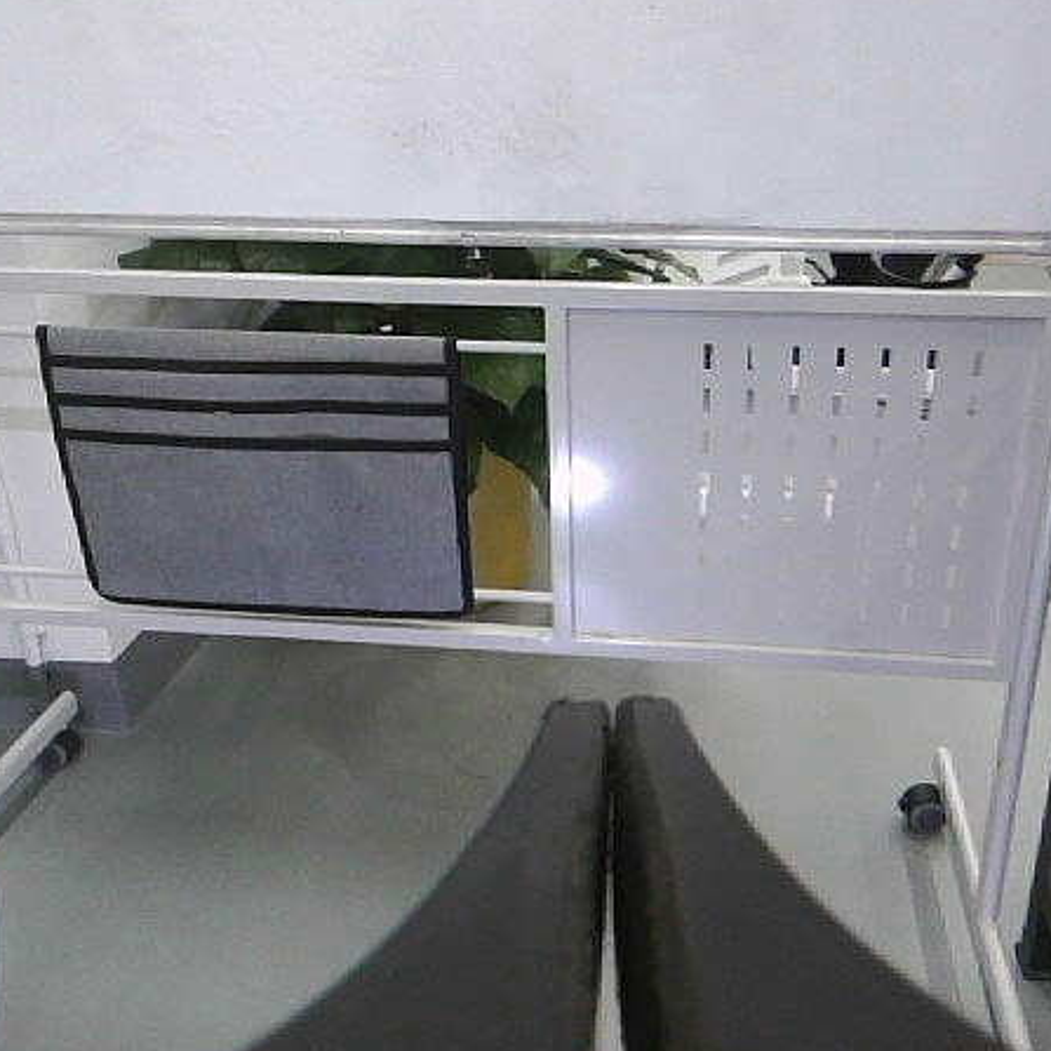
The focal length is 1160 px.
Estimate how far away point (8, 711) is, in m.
1.72
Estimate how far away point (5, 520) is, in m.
1.58
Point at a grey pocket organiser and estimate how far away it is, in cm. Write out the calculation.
Pixel: (257, 471)
Endpoints: (65, 466), (464, 478)
Span in pixels = √((464 - 65)² + (478 - 466)²) = 399 px
Actual span ≈ 39.7 cm
Distance from the camera = focal length × actual span / span in pixels = 1160 × 39.7 / 399 = 115.4 cm
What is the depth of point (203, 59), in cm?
97.7
